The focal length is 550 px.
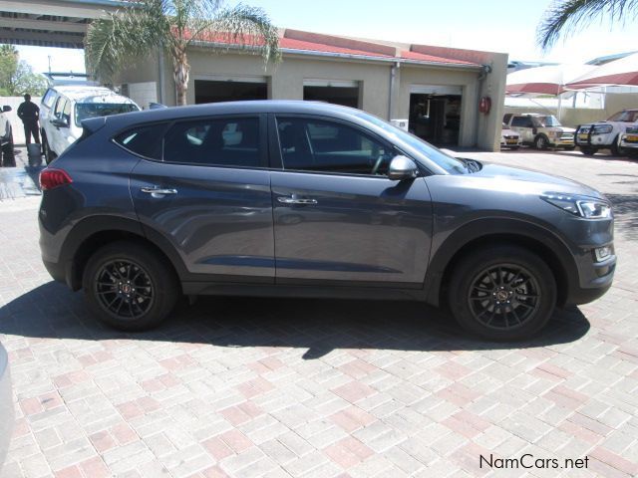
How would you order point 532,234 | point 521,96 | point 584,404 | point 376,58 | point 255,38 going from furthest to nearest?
point 521,96, point 376,58, point 255,38, point 532,234, point 584,404

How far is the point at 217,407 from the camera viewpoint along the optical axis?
331 cm

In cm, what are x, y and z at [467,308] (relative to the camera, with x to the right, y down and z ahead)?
(110, 51, 411)

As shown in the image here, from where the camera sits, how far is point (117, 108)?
1192 centimetres

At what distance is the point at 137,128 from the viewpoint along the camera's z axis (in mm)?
4348

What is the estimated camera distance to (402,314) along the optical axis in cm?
477

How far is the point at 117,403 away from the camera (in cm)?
336

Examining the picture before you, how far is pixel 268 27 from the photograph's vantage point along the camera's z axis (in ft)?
45.8

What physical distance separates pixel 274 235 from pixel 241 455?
168 centimetres

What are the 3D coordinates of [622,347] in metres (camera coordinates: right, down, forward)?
(2.25, 0.80, 4.09)

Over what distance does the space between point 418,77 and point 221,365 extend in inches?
756

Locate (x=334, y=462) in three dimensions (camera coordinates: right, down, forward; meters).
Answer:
(0.08, 1.13, 2.79)

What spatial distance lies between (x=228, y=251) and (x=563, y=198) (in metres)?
2.48

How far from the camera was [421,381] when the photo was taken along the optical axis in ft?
11.8

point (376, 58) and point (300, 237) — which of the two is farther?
point (376, 58)

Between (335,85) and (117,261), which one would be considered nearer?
(117,261)

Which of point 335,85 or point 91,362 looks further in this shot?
point 335,85

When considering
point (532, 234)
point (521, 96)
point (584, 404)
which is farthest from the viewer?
point (521, 96)

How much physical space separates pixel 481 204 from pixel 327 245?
44.8 inches

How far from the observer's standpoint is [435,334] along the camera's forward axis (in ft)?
14.3

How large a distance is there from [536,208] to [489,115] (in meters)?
19.7

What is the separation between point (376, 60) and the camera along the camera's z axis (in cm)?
1939

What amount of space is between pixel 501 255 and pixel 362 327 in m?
1.25
